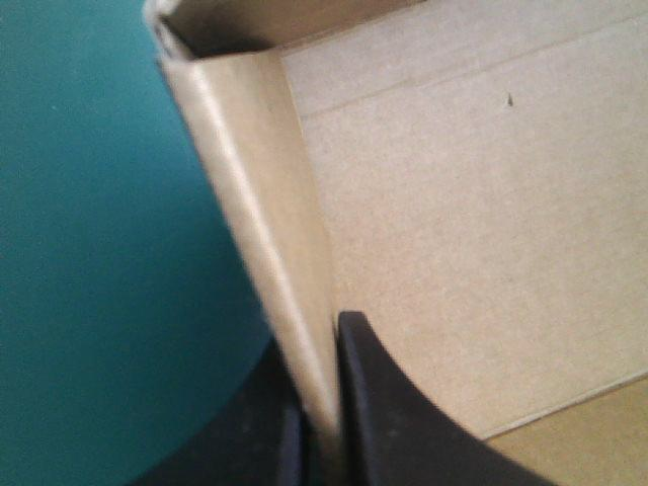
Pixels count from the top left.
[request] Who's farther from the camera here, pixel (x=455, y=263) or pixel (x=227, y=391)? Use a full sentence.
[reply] Of pixel (x=455, y=263) and pixel (x=227, y=391), the camera is farther from pixel (x=227, y=391).
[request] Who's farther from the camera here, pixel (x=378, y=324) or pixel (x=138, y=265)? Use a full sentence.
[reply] Of pixel (x=378, y=324) and pixel (x=138, y=265), the camera is farther from pixel (x=138, y=265).
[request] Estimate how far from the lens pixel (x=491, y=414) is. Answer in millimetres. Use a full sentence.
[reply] The range from the camera to pixel (x=491, y=414) is 209 mm.
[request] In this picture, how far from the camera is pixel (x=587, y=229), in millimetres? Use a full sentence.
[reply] Looking through the camera, pixel (x=587, y=229) is about 203 mm away.
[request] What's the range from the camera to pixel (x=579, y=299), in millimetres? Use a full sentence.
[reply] As far as I can tell, pixel (x=579, y=299) is 209 mm from the camera.
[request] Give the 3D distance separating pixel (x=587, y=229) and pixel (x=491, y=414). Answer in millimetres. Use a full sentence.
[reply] The distance from pixel (x=587, y=229) to pixel (x=491, y=414) is 85 mm.
